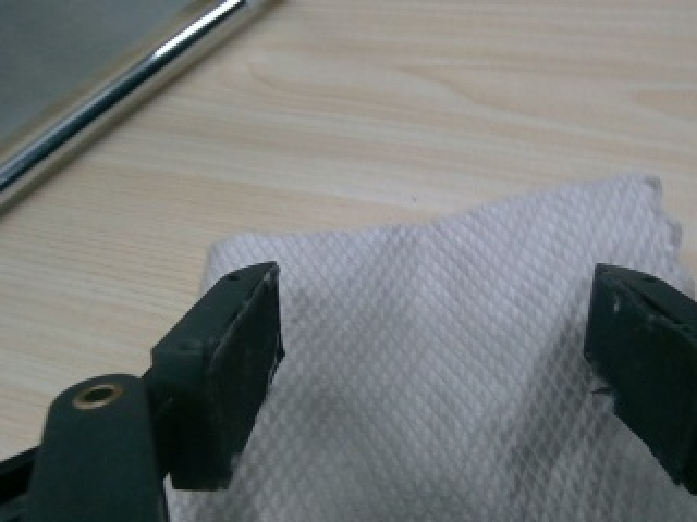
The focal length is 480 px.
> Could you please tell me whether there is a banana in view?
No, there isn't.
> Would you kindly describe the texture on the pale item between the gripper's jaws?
A quilted diamond pattern
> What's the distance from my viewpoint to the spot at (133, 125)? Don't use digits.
Eight inches
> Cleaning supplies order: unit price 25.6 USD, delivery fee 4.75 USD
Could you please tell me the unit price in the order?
25.6 USD
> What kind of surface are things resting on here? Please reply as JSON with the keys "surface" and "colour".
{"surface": "wood-grain tabletop", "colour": "light beige"}
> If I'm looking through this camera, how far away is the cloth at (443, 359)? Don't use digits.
Four inches
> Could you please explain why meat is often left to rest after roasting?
Resting helps the meat hold on to its juices when it is sliced.
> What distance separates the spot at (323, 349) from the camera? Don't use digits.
Four inches
